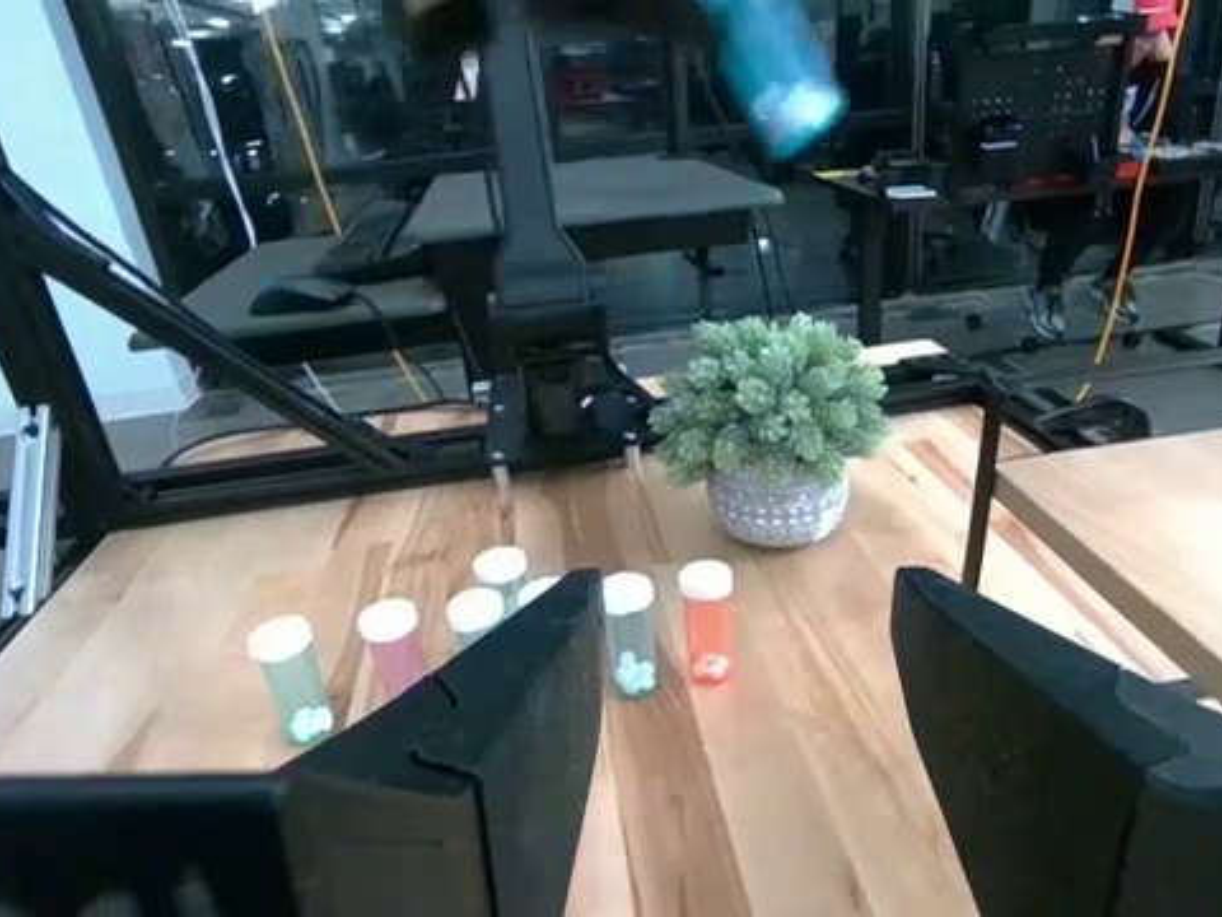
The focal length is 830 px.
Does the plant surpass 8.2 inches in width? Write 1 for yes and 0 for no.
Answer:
0
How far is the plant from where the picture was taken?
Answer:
19.0 inches
